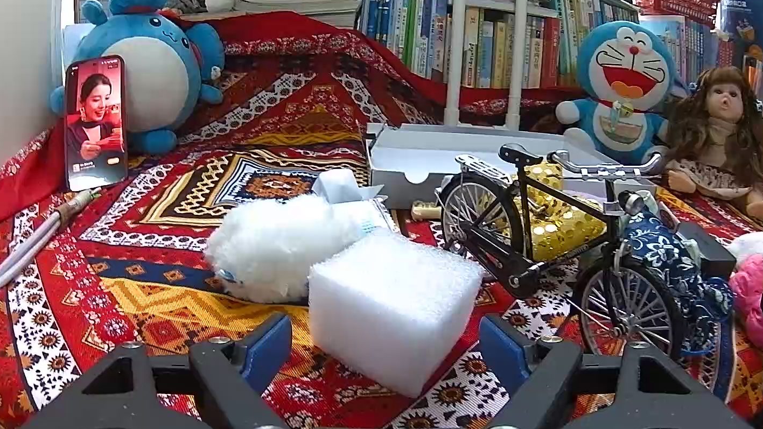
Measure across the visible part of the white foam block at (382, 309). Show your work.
Actual size ≈ 6.6 cm
Edges: (357, 370), (412, 242)
Size in pixels = sqrt((412 - 357)^2 + (370 - 242)^2) = 139 px
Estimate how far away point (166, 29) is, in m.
0.449
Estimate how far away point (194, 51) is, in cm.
50.2
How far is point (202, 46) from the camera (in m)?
0.506
